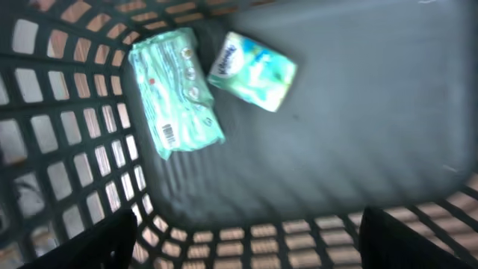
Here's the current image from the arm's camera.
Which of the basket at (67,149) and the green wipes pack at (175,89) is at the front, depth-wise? the basket
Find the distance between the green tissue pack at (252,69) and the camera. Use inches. 9.1 in
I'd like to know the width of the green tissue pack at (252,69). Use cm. 7.5 cm
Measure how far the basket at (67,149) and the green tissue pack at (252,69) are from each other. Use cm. 16.9 cm
